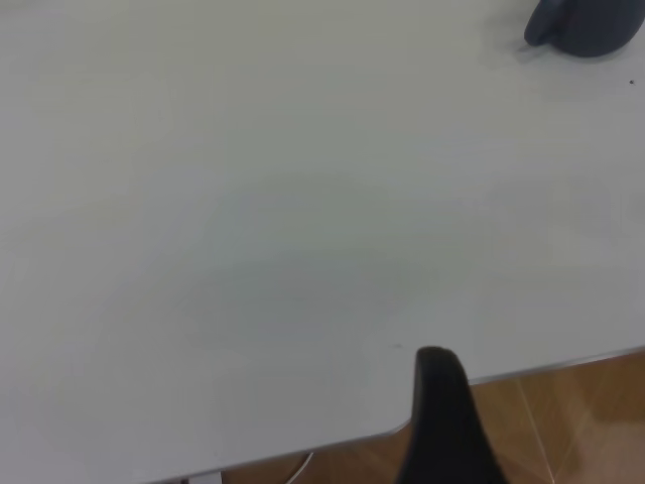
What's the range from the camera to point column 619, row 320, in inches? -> Estimated at 19.6 in.
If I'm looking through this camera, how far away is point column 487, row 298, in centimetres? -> Around 50.6 cm.
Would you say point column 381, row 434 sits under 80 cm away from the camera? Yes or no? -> yes
